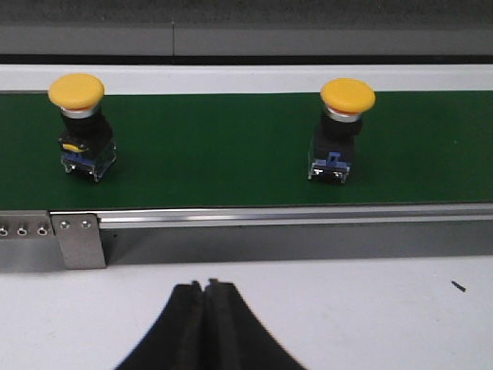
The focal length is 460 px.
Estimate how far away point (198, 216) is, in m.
0.36
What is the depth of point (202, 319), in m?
0.11
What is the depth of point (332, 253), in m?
0.41
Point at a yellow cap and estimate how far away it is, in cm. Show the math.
Pixel: (349, 95)
Endpoints: (321, 95), (374, 95)
Size in pixels = 374 − 321 = 53 px
Physical size ≈ 3.8 cm
Distance = focal length × physical size ÷ size in pixels = 460 × 3.8 ÷ 53 = 33.0 cm
